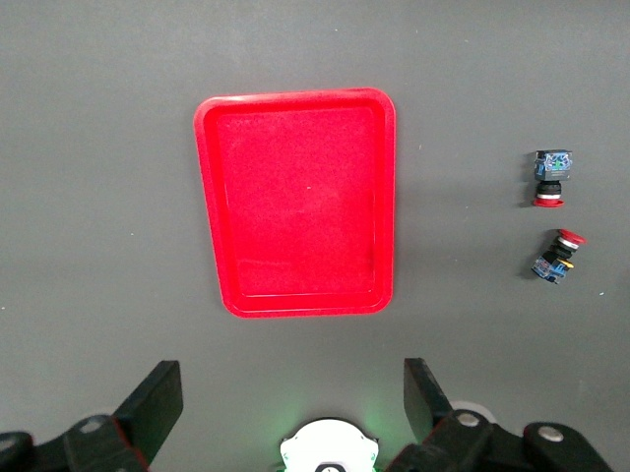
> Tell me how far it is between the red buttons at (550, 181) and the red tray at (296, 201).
36.1 cm.
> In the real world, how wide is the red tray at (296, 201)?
27.0 cm.
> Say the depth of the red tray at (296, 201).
56.3 cm.
